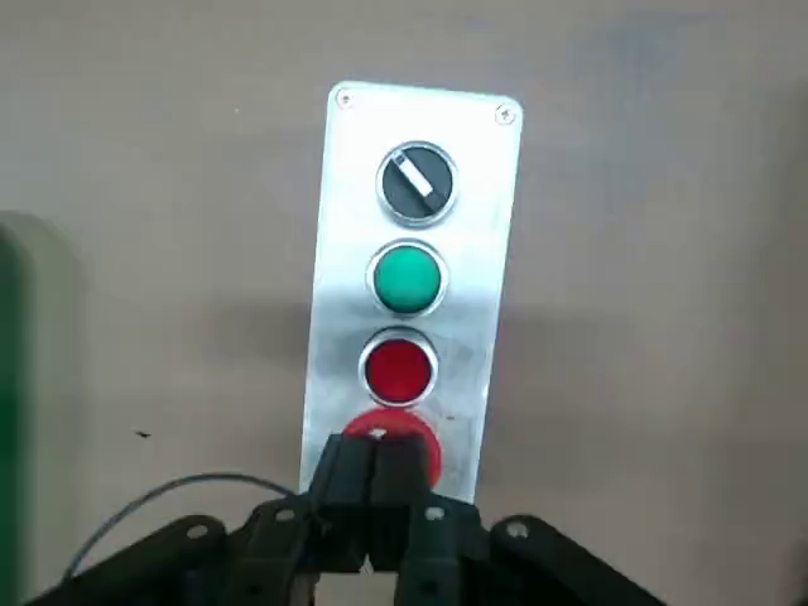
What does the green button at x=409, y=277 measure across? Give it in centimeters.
2.3 centimeters
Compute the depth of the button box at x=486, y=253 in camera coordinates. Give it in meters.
0.181 meters
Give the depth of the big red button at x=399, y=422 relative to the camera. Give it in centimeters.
17.5 centimeters
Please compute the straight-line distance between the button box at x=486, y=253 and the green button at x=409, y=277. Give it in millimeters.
31 millimeters
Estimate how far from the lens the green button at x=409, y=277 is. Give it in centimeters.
17.3 centimeters
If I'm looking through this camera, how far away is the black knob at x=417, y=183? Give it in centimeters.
16.0 centimeters
